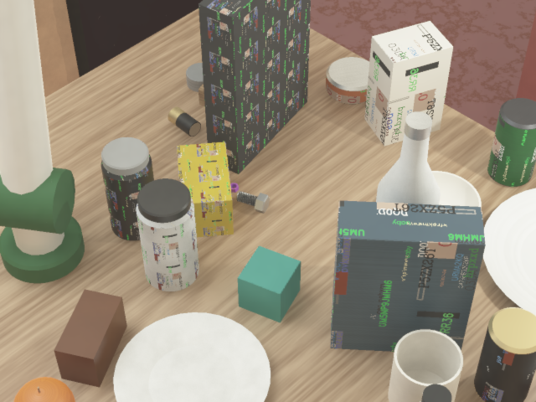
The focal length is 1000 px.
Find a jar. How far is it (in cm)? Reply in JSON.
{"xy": [167, 234], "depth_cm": 125.6}
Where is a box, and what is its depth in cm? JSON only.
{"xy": [406, 79], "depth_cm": 145.7}
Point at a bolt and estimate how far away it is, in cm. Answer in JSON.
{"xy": [255, 201], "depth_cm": 143.6}
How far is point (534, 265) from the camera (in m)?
1.37
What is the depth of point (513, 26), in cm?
296.2
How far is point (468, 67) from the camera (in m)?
2.83
